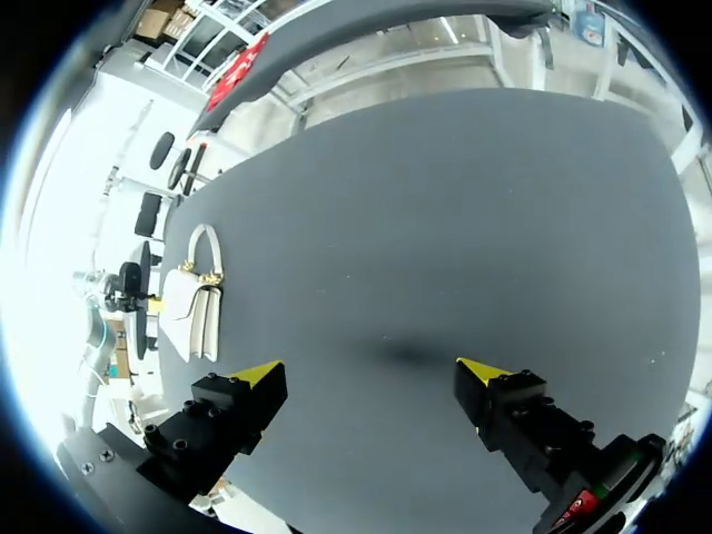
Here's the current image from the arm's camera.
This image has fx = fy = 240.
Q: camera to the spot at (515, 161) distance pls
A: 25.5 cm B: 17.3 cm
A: B: 17.3 cm
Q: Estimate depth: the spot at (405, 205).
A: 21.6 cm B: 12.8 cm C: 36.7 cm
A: A: 21.6 cm
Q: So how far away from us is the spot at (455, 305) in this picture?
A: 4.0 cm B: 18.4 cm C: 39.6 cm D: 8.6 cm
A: B: 18.4 cm
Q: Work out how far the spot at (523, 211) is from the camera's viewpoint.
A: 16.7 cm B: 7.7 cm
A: A: 16.7 cm
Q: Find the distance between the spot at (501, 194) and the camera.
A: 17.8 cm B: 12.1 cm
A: A: 17.8 cm
